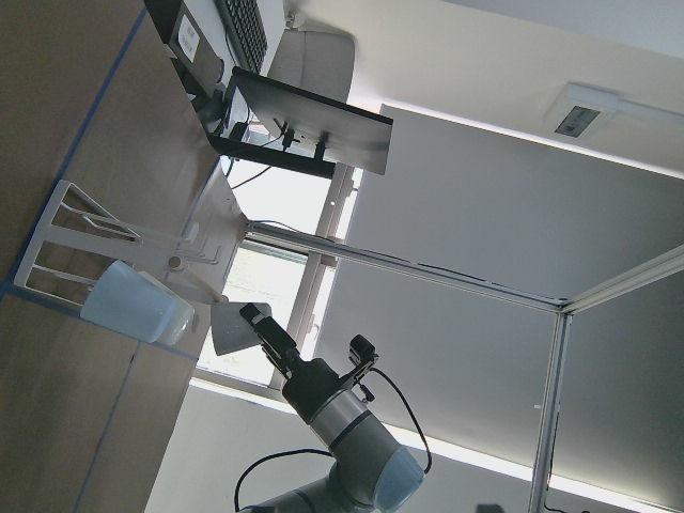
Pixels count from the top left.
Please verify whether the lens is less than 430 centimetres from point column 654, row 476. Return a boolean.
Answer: True
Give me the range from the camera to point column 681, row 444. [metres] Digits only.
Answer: 2.37
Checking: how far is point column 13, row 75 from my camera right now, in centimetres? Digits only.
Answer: 47
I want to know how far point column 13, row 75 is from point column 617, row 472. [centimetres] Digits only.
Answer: 274
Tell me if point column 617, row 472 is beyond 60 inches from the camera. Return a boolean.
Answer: True
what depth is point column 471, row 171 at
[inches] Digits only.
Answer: 106
